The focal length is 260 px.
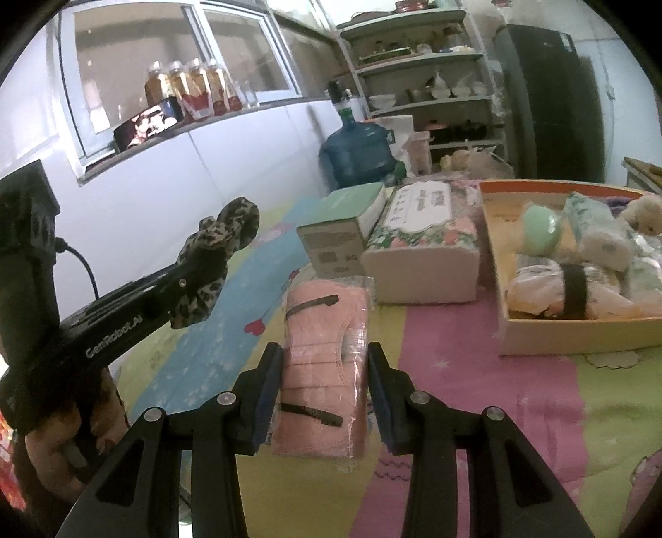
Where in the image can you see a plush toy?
[644, 213]

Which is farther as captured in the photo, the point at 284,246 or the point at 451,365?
the point at 284,246

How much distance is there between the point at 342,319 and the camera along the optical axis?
12.0cm

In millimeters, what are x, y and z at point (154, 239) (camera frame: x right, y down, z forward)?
(-297, -75, 365)

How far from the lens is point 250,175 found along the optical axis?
58.9cm

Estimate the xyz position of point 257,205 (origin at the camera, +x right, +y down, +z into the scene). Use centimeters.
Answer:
(-17.2, -19.8, 61.4)

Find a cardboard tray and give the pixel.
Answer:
(579, 335)

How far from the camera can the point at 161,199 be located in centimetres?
37.4

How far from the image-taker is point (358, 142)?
85.5 cm

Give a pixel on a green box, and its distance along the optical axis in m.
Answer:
(344, 232), 0.214 m

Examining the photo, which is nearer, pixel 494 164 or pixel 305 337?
pixel 305 337

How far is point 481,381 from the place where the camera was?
0.125 m

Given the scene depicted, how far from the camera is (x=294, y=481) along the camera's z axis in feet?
0.380

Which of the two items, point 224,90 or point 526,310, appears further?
point 224,90

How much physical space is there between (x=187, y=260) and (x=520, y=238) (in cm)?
29.4

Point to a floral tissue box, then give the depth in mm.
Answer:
(422,244), 159 mm

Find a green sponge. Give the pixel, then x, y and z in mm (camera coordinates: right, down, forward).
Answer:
(540, 230), at (185, -45, 158)

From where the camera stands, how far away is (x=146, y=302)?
3.77 inches

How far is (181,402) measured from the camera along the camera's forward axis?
193 mm

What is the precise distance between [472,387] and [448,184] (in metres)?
0.190

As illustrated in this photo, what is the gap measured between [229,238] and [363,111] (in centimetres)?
187.8

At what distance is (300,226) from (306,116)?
86.5 cm
